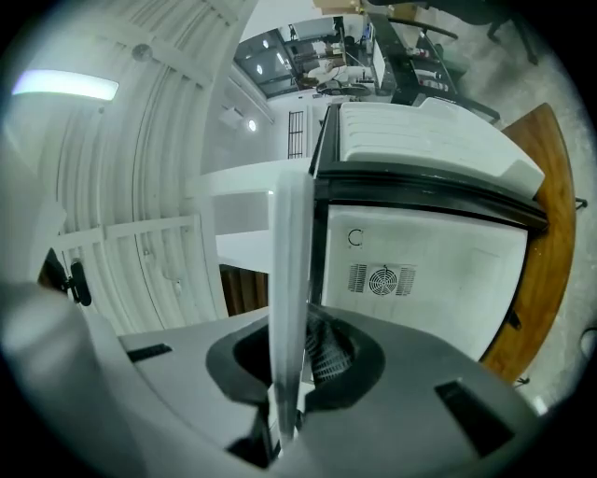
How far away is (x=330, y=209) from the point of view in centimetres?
18.8

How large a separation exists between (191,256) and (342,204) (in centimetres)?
197.1

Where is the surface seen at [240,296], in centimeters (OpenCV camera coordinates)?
(-101.2, 104.0, 227.0)

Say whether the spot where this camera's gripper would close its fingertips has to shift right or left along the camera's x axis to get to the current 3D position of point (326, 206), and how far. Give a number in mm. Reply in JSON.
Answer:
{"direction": "right", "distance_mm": 45}

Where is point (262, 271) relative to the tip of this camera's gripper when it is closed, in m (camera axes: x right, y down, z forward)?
(-0.388, 0.328, 1.422)

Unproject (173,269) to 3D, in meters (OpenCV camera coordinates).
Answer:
(-1.481, 0.382, 1.331)

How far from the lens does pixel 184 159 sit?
51.57 inches

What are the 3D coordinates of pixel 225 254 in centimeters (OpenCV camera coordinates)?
(-99.5, 23.6, 180.3)

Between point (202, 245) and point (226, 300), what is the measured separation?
3.741ft

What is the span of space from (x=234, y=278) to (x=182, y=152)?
75.86 inches

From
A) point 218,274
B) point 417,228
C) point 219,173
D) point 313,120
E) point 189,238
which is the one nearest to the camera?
point 417,228

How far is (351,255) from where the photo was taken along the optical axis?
0.386 metres

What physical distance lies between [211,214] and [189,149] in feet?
2.831

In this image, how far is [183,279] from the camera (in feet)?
4.791

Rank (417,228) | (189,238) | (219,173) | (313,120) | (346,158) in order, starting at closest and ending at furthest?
1. (346,158)
2. (417,228)
3. (219,173)
4. (189,238)
5. (313,120)

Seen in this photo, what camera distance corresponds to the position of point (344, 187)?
0.149 m

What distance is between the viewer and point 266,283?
2.465 metres

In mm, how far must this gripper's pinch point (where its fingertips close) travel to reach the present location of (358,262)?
332

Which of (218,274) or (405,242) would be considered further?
(218,274)

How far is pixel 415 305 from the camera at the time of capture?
0.343 m

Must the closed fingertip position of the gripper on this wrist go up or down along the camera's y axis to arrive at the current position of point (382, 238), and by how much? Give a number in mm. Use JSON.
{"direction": "up", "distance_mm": 49}

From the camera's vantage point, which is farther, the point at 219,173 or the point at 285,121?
the point at 285,121

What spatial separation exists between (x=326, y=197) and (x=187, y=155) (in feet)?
6.706

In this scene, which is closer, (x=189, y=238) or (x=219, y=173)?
(x=219, y=173)

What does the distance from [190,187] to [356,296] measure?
1904 mm

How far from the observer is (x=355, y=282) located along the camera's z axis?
392mm

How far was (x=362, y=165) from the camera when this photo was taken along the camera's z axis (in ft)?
0.452
